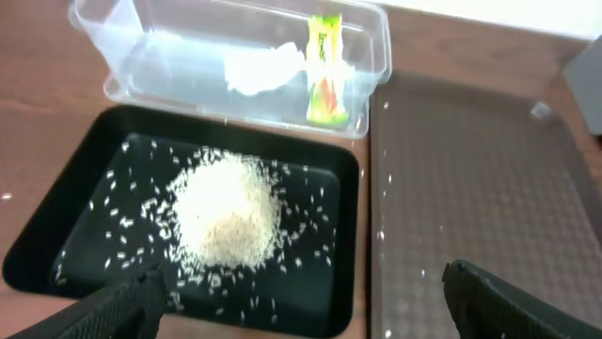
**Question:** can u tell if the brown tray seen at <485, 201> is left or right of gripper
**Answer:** Right

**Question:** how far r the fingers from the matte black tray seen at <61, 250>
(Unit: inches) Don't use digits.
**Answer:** Eleven inches

